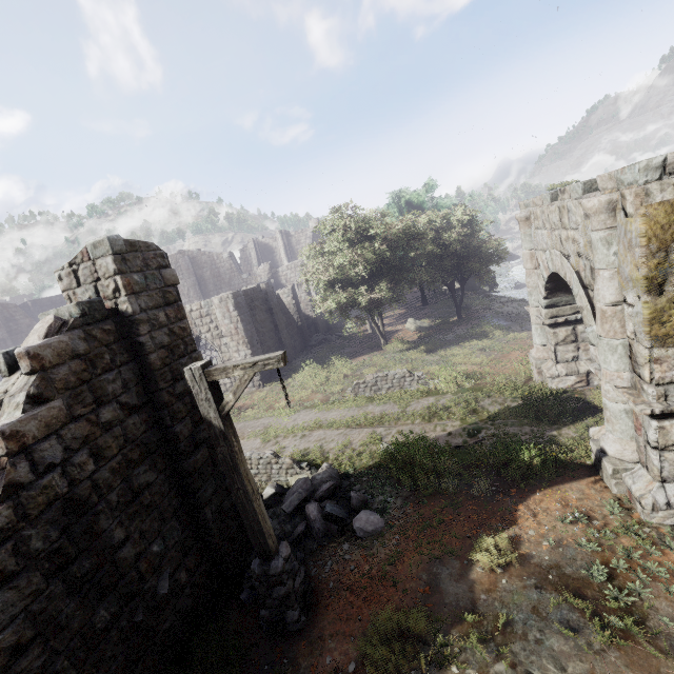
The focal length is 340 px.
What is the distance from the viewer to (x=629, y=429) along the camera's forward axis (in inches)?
248

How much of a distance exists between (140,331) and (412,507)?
266 inches

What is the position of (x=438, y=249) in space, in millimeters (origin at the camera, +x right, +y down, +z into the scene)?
(6950, -6014, 23047)

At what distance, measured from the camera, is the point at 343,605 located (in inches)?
231

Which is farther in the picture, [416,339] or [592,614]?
[416,339]

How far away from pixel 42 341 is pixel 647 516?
33.0ft

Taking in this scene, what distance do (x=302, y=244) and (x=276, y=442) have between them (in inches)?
1507

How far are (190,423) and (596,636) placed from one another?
710 cm

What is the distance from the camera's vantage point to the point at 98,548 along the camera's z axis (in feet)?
15.8

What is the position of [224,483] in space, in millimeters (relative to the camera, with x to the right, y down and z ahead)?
(-2471, 3237, 7426)

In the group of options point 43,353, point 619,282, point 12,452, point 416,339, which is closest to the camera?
point 12,452

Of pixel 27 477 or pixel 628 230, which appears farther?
pixel 628 230

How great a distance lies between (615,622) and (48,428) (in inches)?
315

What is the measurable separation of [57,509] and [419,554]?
5933 mm

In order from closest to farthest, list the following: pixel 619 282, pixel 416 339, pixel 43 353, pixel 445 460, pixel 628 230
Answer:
pixel 43 353
pixel 628 230
pixel 619 282
pixel 445 460
pixel 416 339

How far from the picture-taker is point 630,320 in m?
5.67

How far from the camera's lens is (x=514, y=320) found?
22.7 metres

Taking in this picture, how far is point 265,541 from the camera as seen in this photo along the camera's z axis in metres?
5.64

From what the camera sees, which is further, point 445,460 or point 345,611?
point 445,460

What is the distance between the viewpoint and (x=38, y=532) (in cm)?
417

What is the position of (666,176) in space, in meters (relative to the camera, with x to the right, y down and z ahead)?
(4.54, -2.22, 4.65)

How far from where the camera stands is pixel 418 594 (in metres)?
5.69

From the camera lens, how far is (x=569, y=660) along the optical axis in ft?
14.1
